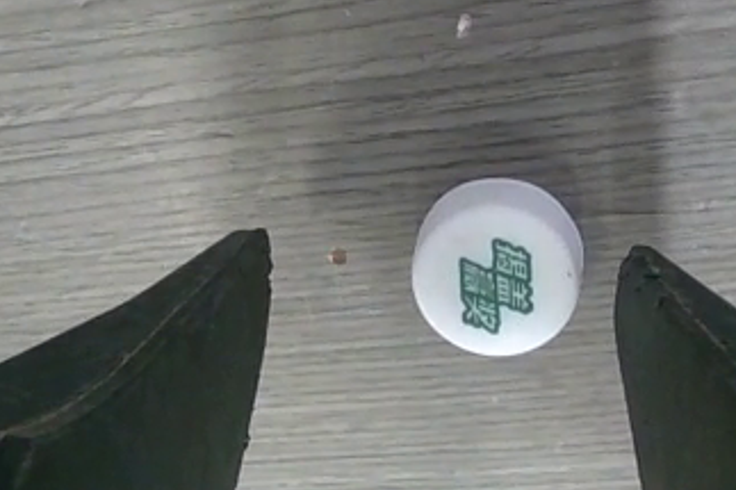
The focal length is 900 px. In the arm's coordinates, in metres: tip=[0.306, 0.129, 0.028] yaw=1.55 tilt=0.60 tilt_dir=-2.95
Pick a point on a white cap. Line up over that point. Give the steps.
White cap: at (500, 247)
Where the gripper would land: (440, 253)
Error right in the picture ≈ 0.010 m
Error up in the picture ≈ 0.001 m
Picture right, in the arm's axes = (cos(yaw), sin(yaw)) = (cos(1.55), sin(1.55)) = (0.021, 1.000)
Picture up, in the arm's axes = (-sin(yaw), cos(yaw)) = (-1.000, 0.021)
Move = error right × picture right + error up × picture up = 0.010 × (0.021, 1.000) + 0.001 × (-1.000, 0.021) = (-0.001, 0.010) m
New position = tip + move = (0.306, 0.129) + (-0.001, 0.010) = (0.305, 0.139) m
Distance to move = √((-0.001)² + 0.010²) = 0.010 m
Already lined up (within 0.02 m)? 0.010 < 0.02, so yes
